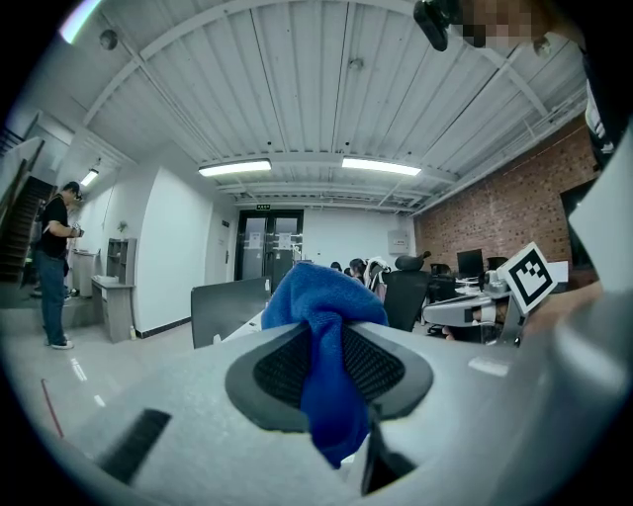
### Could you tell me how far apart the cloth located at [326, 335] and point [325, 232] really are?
approx 391.5 cm

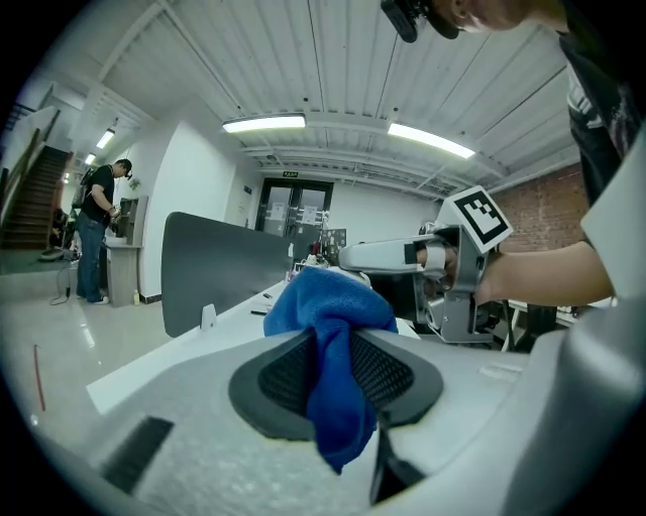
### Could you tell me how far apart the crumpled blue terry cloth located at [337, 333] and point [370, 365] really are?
approx 2.8 cm

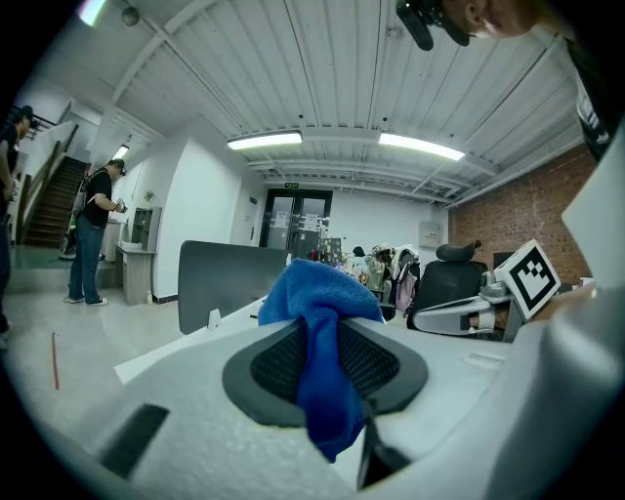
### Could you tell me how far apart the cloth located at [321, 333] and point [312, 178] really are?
approx 393.0 cm

